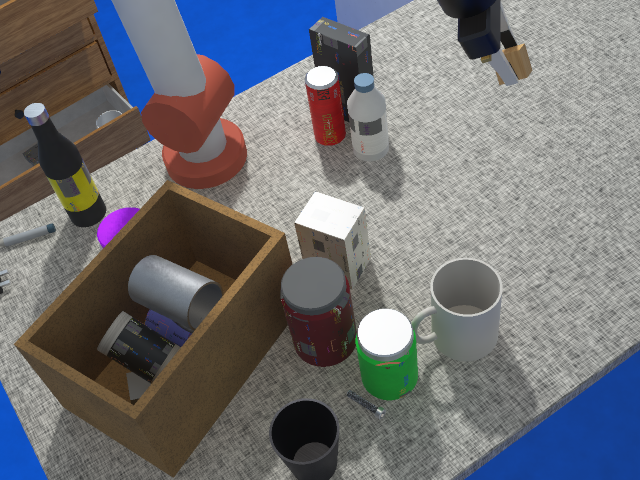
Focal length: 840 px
[INFO] Distance (the spot at pixel (x=70, y=389), the marker @ (x=28, y=235)): 15.7 inches.
[INFO] which farther the bolt @ (x=367, y=404) vs the marker @ (x=28, y=235): The marker.
[INFO] the bottle @ (x=137, y=347) range from camera: 41.8 inches.
[INFO] line length the bottle @ (x=137, y=347) to the cup @ (x=306, y=438): 9.6 inches.
[INFO] the cup @ (x=306, y=438) distance from lens: 42.4 inches.
[INFO] the spot at pixel (x=377, y=65)/the spot at pixel (x=314, y=331) closer to camera: The spot at pixel (x=314, y=331).
[INFO] the spot at pixel (x=70, y=389) vs the spot at pixel (x=370, y=305) nearer: The spot at pixel (x=70, y=389).
[INFO] the spot at pixel (x=390, y=322) depth value: 41.3 inches.
